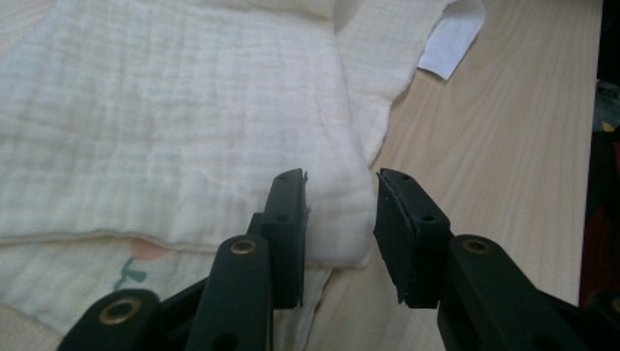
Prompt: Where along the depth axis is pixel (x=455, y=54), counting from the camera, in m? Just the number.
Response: 0.193

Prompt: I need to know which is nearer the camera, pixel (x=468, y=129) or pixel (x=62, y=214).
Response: pixel (x=62, y=214)

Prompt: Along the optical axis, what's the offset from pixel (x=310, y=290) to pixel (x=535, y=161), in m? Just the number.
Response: 0.051

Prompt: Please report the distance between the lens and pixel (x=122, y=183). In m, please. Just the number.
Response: 0.114

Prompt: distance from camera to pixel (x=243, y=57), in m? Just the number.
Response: 0.155

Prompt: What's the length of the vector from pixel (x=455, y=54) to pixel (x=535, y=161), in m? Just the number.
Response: 0.079

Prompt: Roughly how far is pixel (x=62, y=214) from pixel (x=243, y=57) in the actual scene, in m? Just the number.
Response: 0.100

